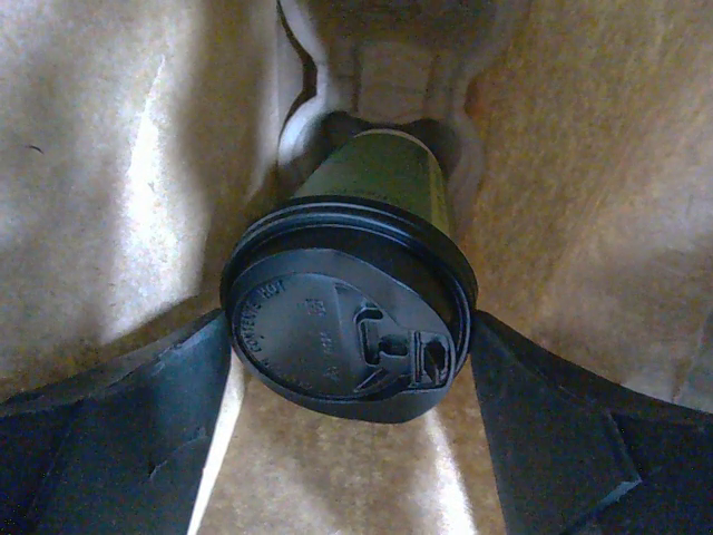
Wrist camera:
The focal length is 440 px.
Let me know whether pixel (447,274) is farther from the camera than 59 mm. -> Yes
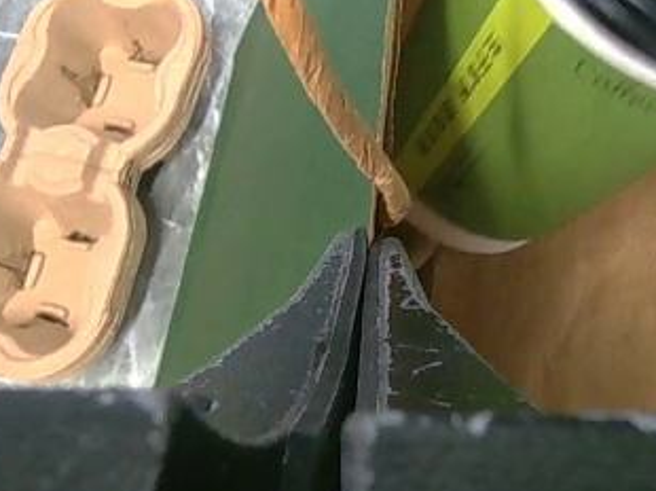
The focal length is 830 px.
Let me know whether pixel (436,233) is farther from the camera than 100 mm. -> Yes
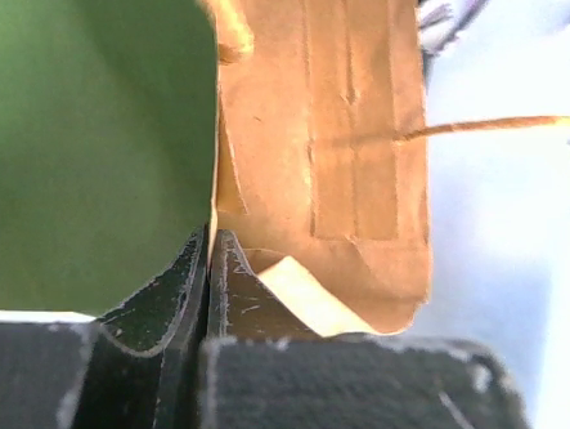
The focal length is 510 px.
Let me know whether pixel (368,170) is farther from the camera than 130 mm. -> Yes
